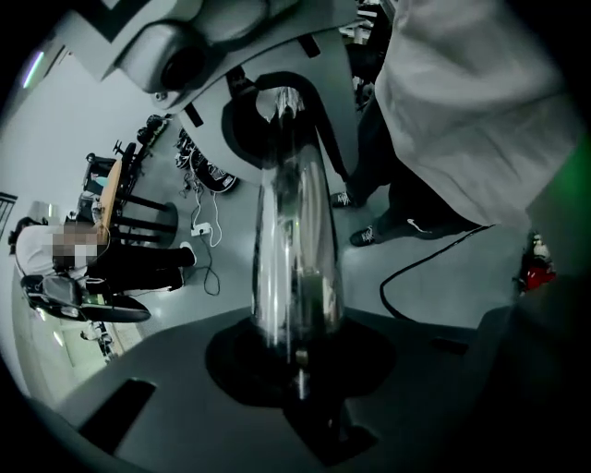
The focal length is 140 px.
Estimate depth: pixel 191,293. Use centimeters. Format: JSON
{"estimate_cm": 112.6}

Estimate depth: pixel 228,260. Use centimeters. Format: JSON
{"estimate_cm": 107.0}

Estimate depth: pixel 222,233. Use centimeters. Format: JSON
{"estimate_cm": 111.4}

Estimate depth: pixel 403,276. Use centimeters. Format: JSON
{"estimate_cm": 79.7}

